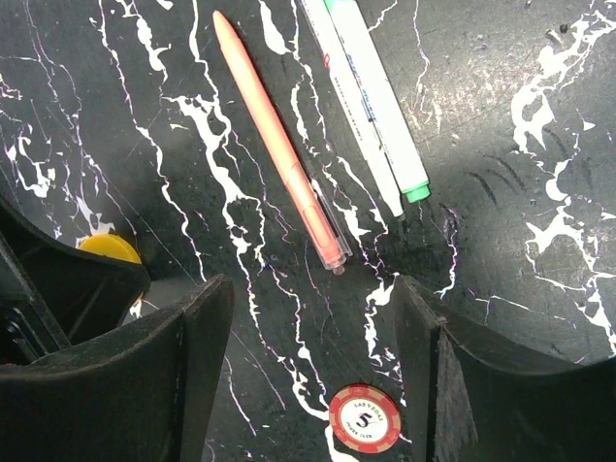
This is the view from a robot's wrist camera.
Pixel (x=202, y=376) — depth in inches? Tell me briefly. In camera coordinates, pixel (x=202, y=376) has a depth of 4.6 inches.
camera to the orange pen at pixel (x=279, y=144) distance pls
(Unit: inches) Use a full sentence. The orange pen at pixel (x=279, y=144) has a depth from the camera of 8.1 inches.
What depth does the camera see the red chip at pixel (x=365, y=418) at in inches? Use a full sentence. Seen from the camera, the red chip at pixel (x=365, y=418) lies at a depth of 8.8 inches.
